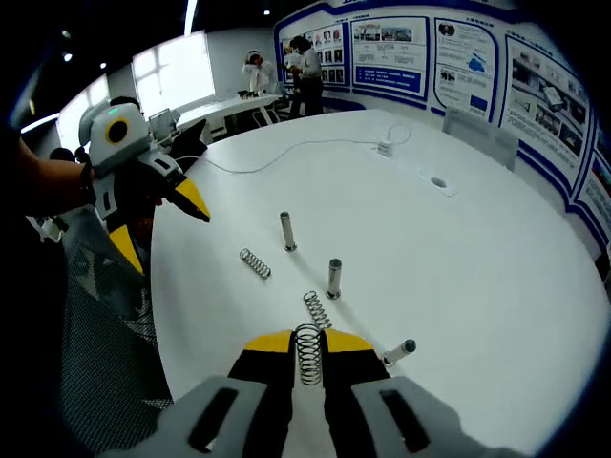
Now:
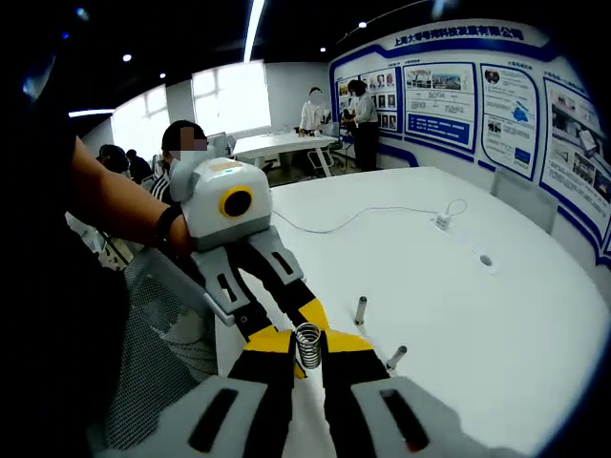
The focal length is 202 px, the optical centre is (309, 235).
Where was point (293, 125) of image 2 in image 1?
[237, 89]
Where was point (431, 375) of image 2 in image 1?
[387, 301]
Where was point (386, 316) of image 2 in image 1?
[321, 237]
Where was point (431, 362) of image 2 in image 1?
[385, 285]
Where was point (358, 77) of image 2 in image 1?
[303, 35]
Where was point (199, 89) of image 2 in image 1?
[139, 70]
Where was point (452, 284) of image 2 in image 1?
[400, 203]
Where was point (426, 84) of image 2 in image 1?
[374, 37]
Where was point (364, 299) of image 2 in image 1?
[285, 214]
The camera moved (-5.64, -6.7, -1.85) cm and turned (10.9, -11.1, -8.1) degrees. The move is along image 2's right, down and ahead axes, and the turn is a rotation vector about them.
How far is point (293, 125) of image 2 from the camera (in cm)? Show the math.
In image 1: (237, 89)
Lens distortion: too large to triangulate
Estimated depth ≈ 422.6 cm
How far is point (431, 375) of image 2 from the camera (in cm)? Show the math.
In image 1: (387, 301)
Lens distortion: too large to triangulate
Estimated depth ≈ 19.0 cm
